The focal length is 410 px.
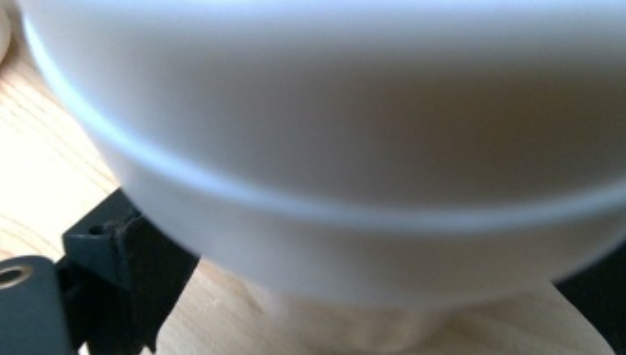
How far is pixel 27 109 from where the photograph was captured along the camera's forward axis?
177 millimetres

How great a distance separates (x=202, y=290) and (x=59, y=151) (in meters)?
0.09

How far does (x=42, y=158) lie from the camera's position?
0.16 meters

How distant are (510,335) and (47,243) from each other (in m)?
0.15

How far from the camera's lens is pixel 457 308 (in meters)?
0.12

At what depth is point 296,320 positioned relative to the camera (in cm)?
12.0

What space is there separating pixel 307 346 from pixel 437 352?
3.7 centimetres

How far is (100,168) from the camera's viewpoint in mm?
158

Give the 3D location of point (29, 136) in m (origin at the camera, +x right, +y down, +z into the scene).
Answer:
(-0.114, -0.017, 0.169)

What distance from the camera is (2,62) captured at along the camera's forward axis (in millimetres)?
194

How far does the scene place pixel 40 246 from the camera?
0.14 meters

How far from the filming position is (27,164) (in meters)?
0.16

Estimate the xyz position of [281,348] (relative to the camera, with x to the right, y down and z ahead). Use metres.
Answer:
(-0.009, 0.049, 0.120)

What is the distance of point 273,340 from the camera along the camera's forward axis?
121mm

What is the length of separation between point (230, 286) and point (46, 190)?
3.20 inches

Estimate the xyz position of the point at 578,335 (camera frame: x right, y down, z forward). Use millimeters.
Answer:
(77, 46, 117)
